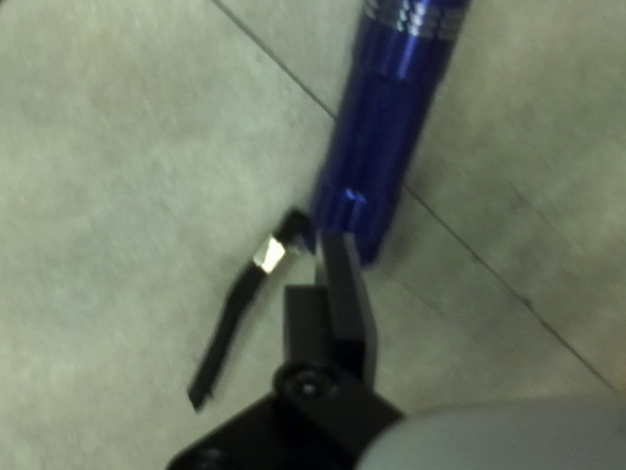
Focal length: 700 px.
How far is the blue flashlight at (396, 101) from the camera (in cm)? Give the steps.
Physical size: about 2.3 cm
Edge pixels: (345, 84), (427, 112)
Apparent size = sqrt((427 - 345)^2 + (112 - 84)^2) = 87 px
Distance from the camera = focal length * physical size / apparent size = 700 * 2.3 / 87 = 18.5 cm
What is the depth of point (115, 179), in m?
0.19
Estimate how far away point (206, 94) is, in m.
0.19
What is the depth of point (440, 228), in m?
0.24
